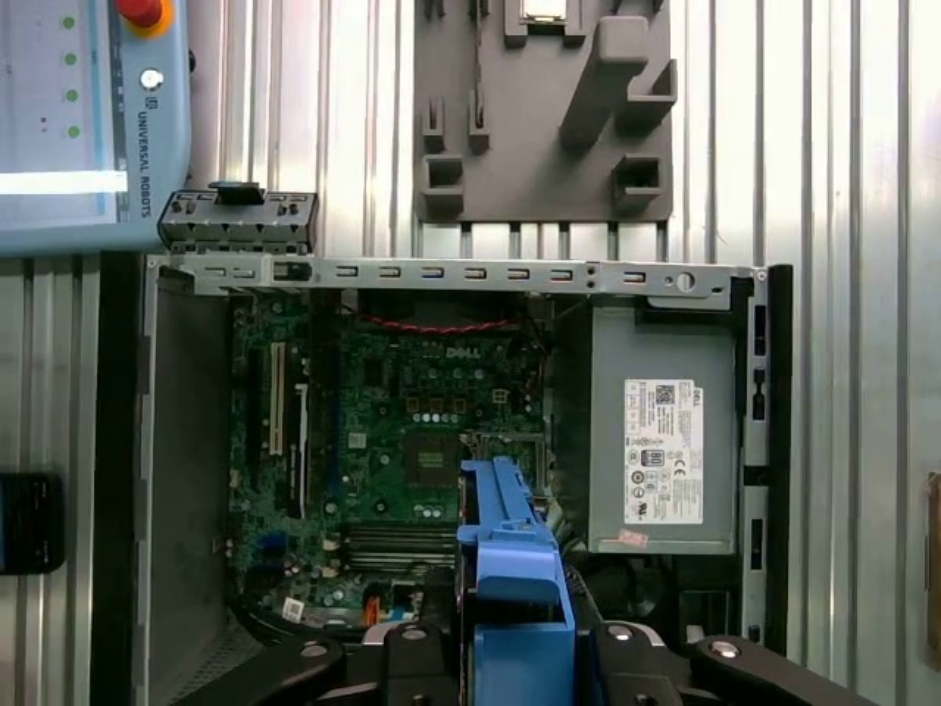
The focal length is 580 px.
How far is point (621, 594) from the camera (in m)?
0.46
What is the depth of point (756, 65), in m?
0.47
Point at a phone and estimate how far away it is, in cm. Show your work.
Location: (31, 496)
Endpoints: (32, 472), (32, 572)
Span in pixels = 572 - 472 = 100 px
Physical span ≈ 7.9 cm
Depth = focal length * physical span / span in pixels = 580 * 7.9 / 100 = 45.8 cm
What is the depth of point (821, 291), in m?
0.47
